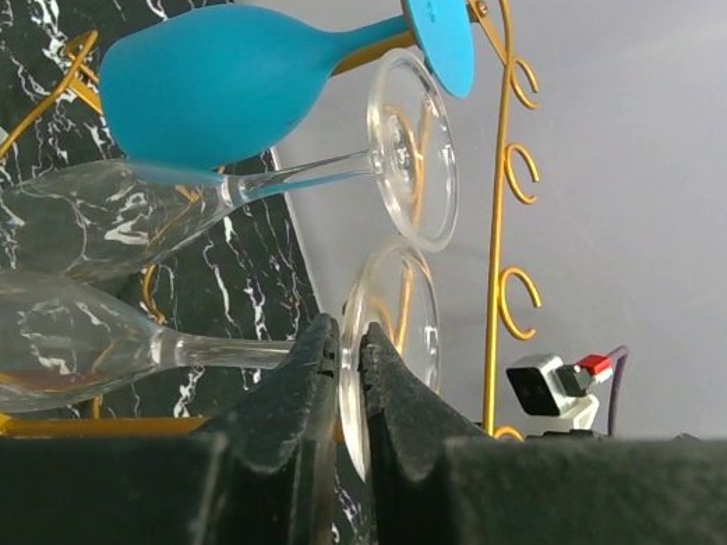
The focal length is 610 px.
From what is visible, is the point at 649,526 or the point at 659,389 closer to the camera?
the point at 649,526

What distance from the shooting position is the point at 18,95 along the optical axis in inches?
17.28

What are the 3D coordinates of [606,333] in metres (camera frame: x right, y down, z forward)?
(0.251, 0.063, 0.626)

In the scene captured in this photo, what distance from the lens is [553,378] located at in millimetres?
447

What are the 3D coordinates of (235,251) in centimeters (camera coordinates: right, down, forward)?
(-13.2, -2.2, 61.9)

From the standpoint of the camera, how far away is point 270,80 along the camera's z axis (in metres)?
0.28

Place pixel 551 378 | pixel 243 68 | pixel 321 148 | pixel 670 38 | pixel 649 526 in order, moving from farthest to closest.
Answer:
pixel 321 148, pixel 670 38, pixel 551 378, pixel 243 68, pixel 649 526

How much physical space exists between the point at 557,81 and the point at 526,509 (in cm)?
60.8

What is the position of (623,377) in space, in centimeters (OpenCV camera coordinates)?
(27.0, 10.9, 63.1)

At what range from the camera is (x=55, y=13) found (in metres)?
0.47

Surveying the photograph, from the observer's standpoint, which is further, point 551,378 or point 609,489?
point 551,378

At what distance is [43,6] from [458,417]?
518 millimetres

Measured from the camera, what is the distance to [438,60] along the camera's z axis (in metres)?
0.24

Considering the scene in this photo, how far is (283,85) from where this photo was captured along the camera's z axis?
282 millimetres

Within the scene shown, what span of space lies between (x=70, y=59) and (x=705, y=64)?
53.6 cm

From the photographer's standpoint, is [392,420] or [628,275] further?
[628,275]

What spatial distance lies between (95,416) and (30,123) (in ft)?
0.73

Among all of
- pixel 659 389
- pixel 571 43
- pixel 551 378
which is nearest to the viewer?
pixel 551 378

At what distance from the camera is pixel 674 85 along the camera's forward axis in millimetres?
533

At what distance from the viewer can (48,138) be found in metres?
0.46

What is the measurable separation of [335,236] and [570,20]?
1.155 feet

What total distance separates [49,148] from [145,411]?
224 millimetres

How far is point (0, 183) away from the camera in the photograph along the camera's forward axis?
0.42 m
